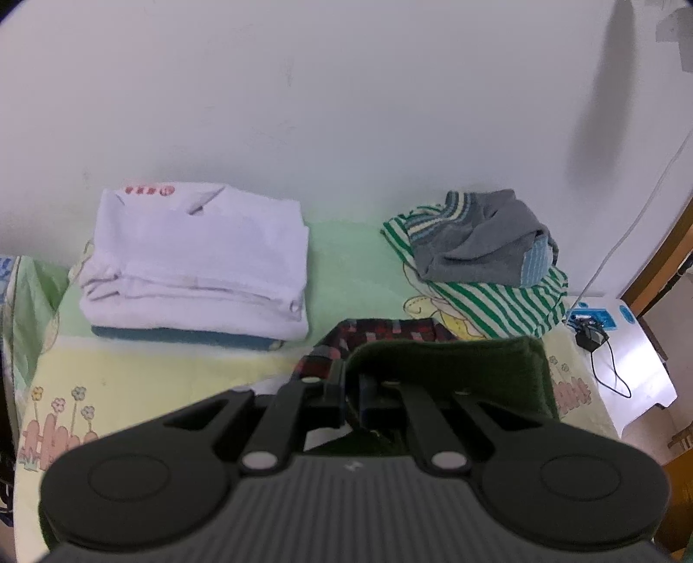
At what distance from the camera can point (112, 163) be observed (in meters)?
0.34

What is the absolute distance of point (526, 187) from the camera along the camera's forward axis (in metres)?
0.55

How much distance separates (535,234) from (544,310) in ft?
0.40

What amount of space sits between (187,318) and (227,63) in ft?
1.01

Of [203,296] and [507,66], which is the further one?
[507,66]

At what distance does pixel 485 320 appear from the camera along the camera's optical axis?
424 mm

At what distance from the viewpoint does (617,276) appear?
916mm

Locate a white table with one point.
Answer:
(637, 373)

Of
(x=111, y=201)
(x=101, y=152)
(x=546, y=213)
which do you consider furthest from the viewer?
(x=546, y=213)

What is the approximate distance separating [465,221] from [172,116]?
0.46 metres

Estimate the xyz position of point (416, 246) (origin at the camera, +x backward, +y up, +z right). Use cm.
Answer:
(-46.4, 6.2, 8.9)

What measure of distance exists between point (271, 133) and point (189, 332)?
0.28m

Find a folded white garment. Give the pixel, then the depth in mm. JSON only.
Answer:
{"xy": [199, 260], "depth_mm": 287}

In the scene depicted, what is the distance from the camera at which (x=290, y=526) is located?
1.58 inches

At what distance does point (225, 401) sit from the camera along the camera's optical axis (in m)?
0.08

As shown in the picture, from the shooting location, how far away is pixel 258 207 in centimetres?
35.6

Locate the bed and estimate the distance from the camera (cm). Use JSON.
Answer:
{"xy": [143, 368], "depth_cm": 27.0}

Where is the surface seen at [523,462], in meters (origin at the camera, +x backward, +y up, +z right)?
(-0.052, -0.035, 0.034)

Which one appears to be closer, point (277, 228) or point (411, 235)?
point (277, 228)

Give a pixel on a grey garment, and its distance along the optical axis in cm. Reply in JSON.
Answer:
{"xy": [481, 243], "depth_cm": 43.7}

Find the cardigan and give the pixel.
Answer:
(455,368)

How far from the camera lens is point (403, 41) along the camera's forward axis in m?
0.33
